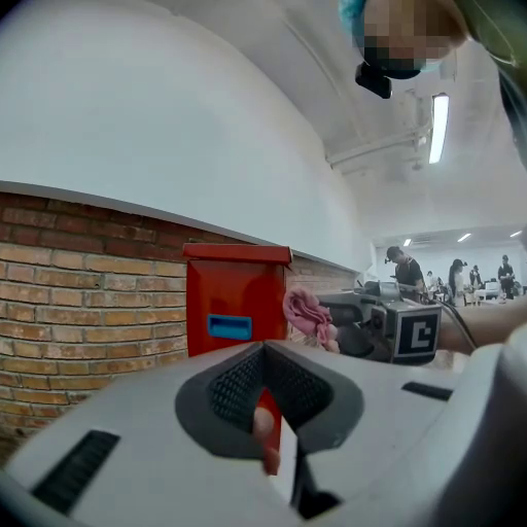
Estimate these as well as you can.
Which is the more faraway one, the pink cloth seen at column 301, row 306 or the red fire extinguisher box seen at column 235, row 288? the red fire extinguisher box
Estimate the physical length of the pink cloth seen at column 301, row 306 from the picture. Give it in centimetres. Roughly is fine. ~10 cm
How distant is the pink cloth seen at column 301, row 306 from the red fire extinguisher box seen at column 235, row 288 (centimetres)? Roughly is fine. ~11 cm
